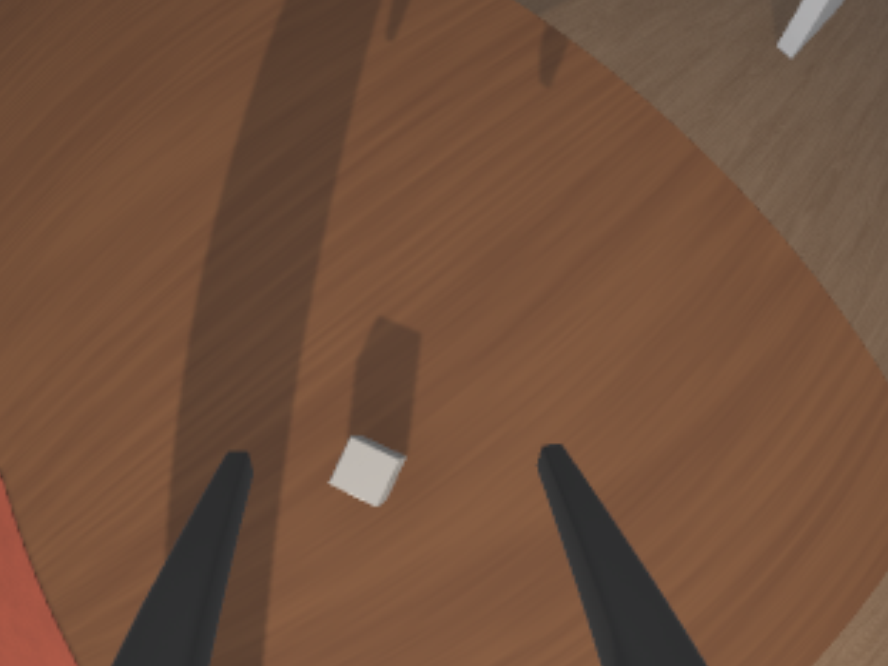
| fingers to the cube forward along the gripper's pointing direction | 4 centimetres |
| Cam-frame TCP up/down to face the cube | down |
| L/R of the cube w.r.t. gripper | left |
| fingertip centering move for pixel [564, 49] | right by 11 centimetres, up by 13 centimetres |
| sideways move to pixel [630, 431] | right by 11 centimetres |
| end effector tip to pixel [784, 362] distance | 21 centimetres |
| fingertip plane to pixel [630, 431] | 5 centimetres |
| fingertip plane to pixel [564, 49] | 21 centimetres |
